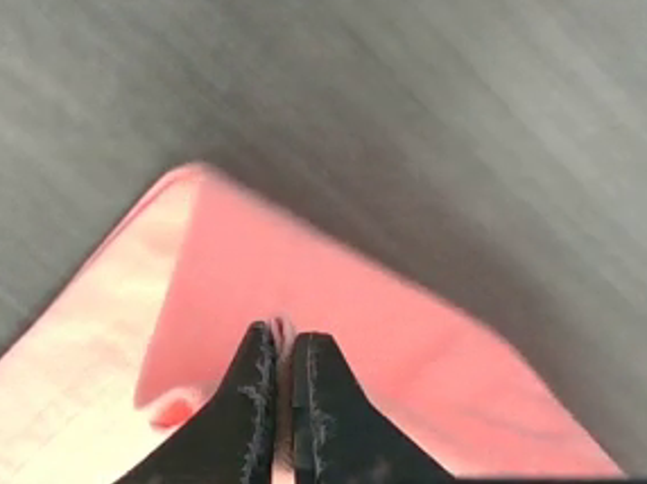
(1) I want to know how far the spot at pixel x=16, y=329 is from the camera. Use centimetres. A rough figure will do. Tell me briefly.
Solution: The estimated depth of the spot at pixel x=16, y=329 from the camera is 22 centimetres.
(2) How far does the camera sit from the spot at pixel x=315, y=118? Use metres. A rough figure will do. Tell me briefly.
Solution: The spot at pixel x=315, y=118 has a depth from the camera of 0.20 metres.
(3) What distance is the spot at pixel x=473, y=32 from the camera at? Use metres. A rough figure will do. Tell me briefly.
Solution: The distance from the camera to the spot at pixel x=473, y=32 is 0.20 metres.
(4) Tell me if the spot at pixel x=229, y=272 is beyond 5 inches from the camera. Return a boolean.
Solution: True
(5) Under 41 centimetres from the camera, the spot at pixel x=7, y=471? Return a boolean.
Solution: True
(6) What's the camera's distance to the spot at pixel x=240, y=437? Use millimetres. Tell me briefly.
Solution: The distance between the lens and the spot at pixel x=240, y=437 is 95 millimetres.
